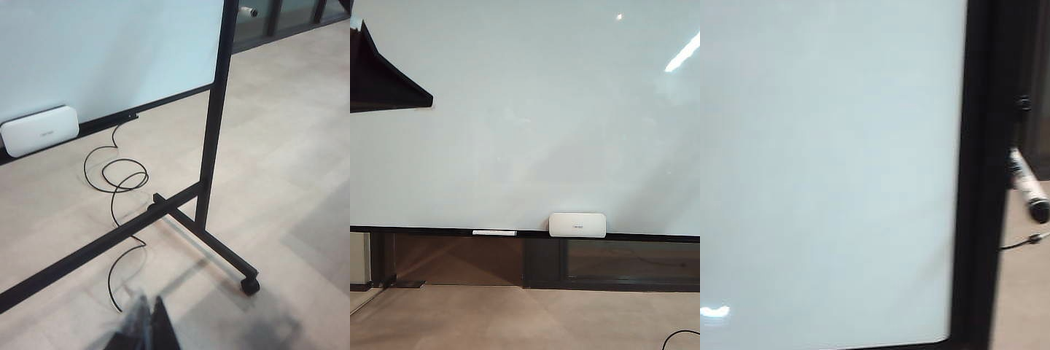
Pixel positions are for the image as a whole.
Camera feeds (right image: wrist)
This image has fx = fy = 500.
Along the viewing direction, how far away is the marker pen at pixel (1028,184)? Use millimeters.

339 millimeters

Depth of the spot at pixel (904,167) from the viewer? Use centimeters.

36 centimeters

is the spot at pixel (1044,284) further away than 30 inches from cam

yes

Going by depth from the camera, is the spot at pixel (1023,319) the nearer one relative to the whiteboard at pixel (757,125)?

no

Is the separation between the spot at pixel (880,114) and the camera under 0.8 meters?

yes

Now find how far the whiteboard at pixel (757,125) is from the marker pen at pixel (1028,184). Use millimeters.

189 millimeters

